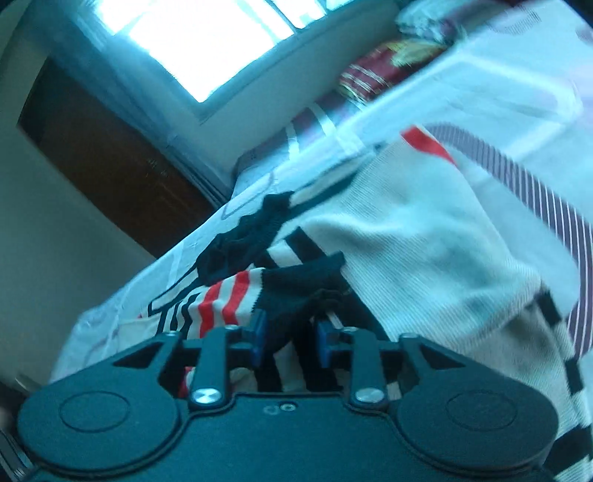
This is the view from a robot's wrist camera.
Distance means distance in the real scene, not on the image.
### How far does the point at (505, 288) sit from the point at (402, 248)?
7.2 centimetres.

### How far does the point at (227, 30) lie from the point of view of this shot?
131.2 centimetres.

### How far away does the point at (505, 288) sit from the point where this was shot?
10.6 centimetres.

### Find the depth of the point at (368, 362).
7.6 centimetres.

